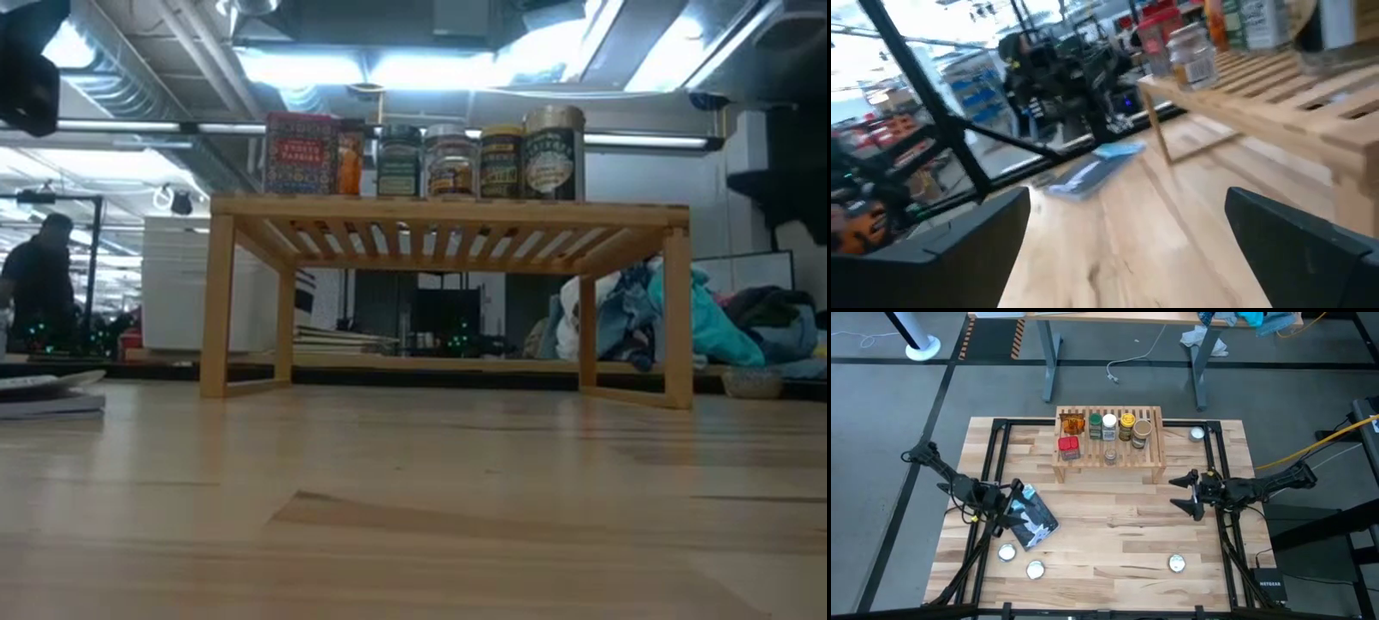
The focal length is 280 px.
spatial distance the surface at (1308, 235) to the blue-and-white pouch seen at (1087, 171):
22 inches
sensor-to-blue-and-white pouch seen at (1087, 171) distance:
25 inches
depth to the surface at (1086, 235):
17 inches
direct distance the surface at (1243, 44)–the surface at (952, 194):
33 inches
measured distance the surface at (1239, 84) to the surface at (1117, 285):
10 inches
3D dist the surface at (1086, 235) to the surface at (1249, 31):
13 inches
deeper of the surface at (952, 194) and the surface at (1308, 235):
the surface at (952, 194)
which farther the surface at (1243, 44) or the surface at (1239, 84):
the surface at (1243, 44)
